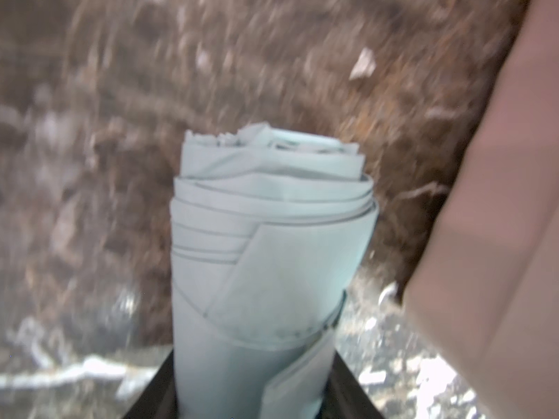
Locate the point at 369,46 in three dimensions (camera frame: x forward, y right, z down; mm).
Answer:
(93, 33, -58)

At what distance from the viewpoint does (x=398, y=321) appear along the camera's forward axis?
0.132m

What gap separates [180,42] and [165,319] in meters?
0.094

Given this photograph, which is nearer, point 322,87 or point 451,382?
point 322,87

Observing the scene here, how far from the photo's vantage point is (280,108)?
0.287ft

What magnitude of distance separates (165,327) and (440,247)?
0.124 metres

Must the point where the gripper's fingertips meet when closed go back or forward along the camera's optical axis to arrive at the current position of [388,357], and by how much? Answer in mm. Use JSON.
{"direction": "forward", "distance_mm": 42}

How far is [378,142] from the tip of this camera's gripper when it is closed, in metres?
0.092

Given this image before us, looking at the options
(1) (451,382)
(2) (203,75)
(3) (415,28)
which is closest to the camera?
(2) (203,75)

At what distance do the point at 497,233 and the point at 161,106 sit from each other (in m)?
0.127

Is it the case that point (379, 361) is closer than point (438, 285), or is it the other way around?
point (438, 285)

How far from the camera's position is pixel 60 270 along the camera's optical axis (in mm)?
74

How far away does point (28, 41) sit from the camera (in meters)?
0.059

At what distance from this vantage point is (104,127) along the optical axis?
2.74 inches

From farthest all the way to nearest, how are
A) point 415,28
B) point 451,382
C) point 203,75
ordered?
1. point 451,382
2. point 415,28
3. point 203,75

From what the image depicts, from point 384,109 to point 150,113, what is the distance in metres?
0.090

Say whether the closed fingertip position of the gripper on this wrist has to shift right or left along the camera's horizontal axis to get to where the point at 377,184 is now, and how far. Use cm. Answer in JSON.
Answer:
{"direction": "right", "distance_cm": 5.3}

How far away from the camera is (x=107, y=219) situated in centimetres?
7.6

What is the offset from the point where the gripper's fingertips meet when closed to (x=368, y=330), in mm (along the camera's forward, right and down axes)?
(32, 56, 8)

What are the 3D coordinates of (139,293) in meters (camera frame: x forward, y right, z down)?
(0.084, -0.054, 0.030)

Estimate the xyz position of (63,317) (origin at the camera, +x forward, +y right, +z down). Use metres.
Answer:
(0.077, -0.079, 0.037)

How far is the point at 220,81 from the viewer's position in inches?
3.10

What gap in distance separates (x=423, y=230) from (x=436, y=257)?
1.3 centimetres

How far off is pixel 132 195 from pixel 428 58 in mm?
125

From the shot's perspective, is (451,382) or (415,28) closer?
(415,28)

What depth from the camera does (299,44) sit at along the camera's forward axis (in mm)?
85

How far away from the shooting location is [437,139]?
113 mm
